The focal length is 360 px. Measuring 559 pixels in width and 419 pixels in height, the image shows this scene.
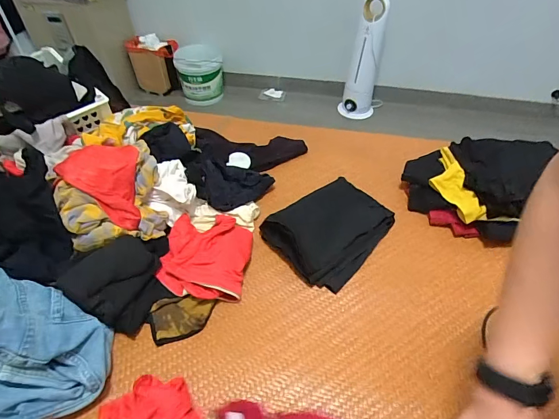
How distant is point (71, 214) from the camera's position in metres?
0.619

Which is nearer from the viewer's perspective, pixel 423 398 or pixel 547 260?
pixel 547 260

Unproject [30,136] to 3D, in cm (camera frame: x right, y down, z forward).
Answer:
(-50.4, -14.7, 72.7)

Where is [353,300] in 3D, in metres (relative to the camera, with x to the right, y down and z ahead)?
(0.135, 0.165, 0.648)

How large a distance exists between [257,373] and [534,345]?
378mm

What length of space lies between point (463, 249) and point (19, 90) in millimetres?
977

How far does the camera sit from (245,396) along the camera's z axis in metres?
0.539

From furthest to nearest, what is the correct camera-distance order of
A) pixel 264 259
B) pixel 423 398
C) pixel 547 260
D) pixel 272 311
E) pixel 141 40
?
1. pixel 141 40
2. pixel 264 259
3. pixel 272 311
4. pixel 423 398
5. pixel 547 260

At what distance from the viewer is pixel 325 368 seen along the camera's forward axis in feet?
1.863

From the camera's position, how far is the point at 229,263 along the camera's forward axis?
2.155ft

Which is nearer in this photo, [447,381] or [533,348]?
[533,348]

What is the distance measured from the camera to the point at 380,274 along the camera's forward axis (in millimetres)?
679

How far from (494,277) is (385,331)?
242 mm

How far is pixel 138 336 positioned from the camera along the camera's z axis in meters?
0.604

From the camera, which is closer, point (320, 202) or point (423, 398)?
point (423, 398)

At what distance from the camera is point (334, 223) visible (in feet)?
2.347

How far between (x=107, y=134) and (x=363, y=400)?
69.1 centimetres

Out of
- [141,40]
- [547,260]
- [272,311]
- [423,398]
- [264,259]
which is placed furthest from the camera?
[141,40]

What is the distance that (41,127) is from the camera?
0.749 metres

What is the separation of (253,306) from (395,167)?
0.492m

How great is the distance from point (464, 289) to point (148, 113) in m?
0.751

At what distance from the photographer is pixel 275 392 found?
54.3cm

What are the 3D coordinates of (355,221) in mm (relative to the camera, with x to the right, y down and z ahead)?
(154, 25, 728)
